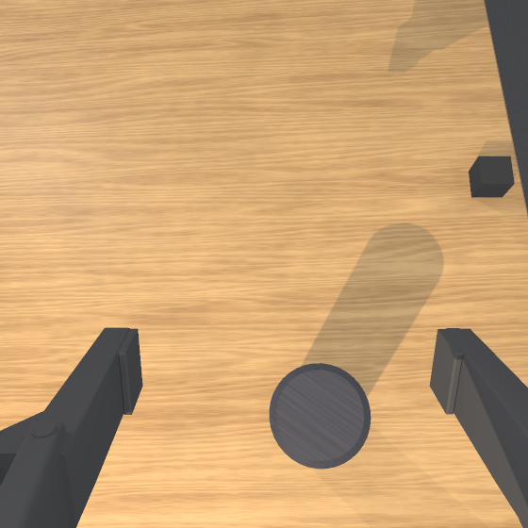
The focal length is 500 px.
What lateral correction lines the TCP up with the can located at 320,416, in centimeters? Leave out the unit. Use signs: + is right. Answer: 2.3
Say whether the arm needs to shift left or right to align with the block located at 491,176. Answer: right
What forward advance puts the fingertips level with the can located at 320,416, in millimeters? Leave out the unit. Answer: 78
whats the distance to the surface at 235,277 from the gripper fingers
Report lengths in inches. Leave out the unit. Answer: 10.7
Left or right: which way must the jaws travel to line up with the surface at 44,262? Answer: left
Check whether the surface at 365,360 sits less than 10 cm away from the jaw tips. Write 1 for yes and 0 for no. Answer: 0
